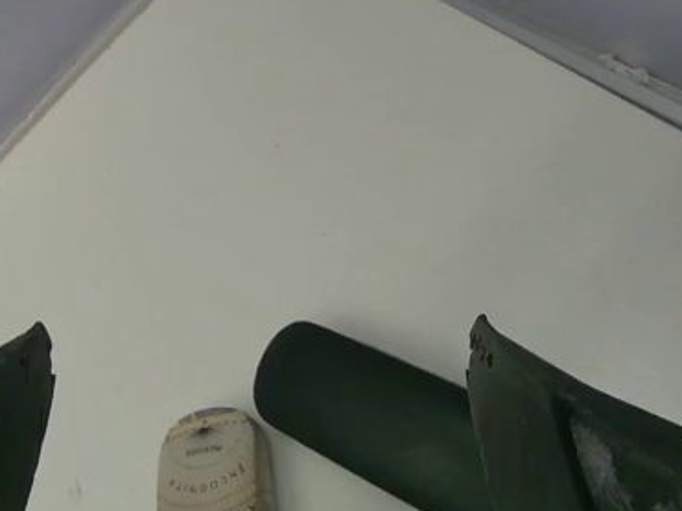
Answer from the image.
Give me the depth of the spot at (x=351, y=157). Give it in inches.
18.2
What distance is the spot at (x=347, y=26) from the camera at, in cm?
50.9
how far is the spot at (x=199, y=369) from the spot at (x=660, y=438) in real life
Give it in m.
0.376
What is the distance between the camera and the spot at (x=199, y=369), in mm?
443
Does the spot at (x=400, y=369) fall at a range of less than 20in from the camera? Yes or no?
yes
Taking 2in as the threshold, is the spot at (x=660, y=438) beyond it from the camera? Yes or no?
yes
